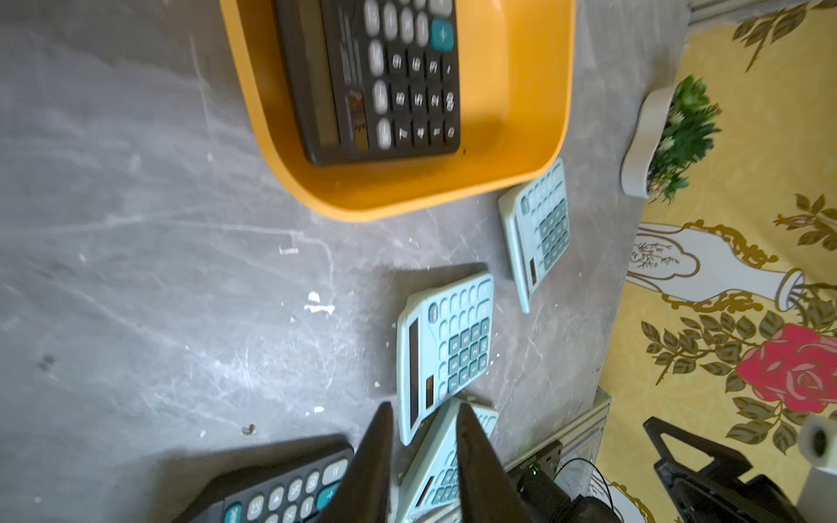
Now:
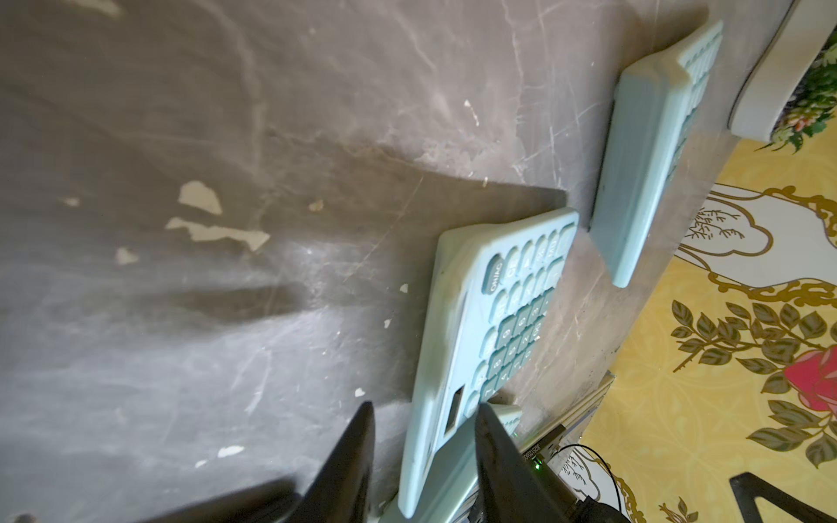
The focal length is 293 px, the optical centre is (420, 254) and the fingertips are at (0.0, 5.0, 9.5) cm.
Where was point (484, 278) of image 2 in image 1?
[428, 315]
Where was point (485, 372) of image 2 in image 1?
[447, 370]
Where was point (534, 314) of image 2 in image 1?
[476, 334]
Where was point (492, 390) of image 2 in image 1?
[458, 384]
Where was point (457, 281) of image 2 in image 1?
[406, 318]
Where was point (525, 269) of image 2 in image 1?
[456, 308]
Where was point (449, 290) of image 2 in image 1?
[404, 323]
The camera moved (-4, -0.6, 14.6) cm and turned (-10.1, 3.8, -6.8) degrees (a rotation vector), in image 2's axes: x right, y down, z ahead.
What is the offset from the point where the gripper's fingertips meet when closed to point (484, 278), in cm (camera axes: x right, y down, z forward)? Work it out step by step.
Match in image 1: (428, 315)
Lens distortion: small
Without the rotation = (428, 315) rotated by (10.1, -3.8, 6.8) degrees = (404, 262)
Disparity in x = 404 - 484 = -80 px
Pixels from centre = 404 - 420 = -16 px
Depth = (focal length · move right - pixels from centre · move ahead) / disparity = (293 · (-4) - (-16) · 14.6) / (-80) = (-1172 - (-233.6)) / (-80) = -938.4 / (-80) = 11.7 cm
Right of the camera = (x - centre x) · depth / focal length = (484 - 420) · 11.7 / 293 = 2.6 cm
Down from the camera = (y - centre y) · depth / focal length = (278 - 254) · 11.7 / 293 = 1.0 cm
From the fingertips = (right, down, depth) - fingertips = (2.6, 1.0, 11.7) - (0.0, 5.0, 9.5) = (2.6, -4.0, 2.2) cm
Between the fingers? no
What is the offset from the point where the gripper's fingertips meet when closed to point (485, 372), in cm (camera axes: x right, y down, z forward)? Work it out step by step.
Match in image 1: (447, 370)
Lens distortion: small
Without the rotation = (447, 370) rotated by (10.1, -3.8, 6.8) degrees = (416, 315)
Disparity in x = 416 - 485 = -69 px
Pixels from centre = 416 - 420 = -4 px
Depth = (focal length · move right - pixels from centre · move ahead) / disparity = (293 · (-4) - (-4) · 14.6) / (-69) = (-1172 - (-58.4)) / (-69) = -1113.6 / (-69) = 16.1 cm
Right of the camera ≈ 3.6 cm
Down from the camera ≈ 6.1 cm
From the fingertips = (right, down, depth) - fingertips = (3.6, 6.1, 16.1) - (0.0, 5.0, 9.5) = (3.6, 1.1, 6.6) cm
Between the fingers? no
